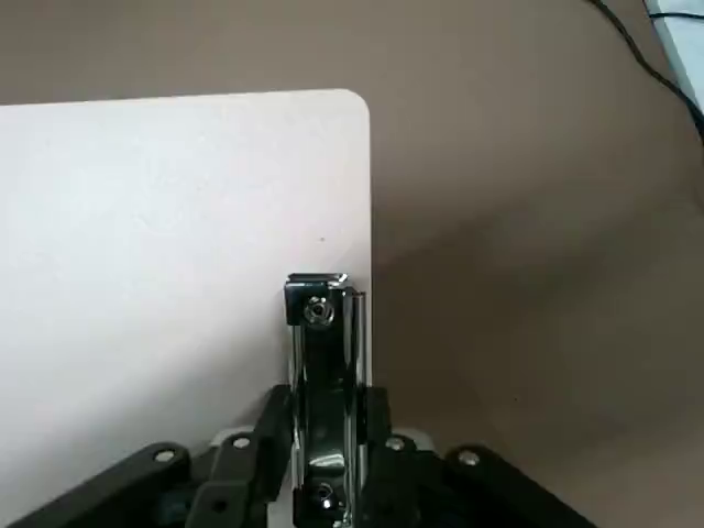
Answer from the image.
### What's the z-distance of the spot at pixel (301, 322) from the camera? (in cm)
Around 15.9 cm.

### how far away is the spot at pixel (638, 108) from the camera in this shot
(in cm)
Close to 45.8 cm.

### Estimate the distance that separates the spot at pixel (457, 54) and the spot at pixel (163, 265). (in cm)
41.4 cm

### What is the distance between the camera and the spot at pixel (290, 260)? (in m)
The spot at pixel (290, 260) sits about 0.172 m away.

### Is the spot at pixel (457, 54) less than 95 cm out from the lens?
yes

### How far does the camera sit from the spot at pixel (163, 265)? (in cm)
Approximately 19.7 cm.

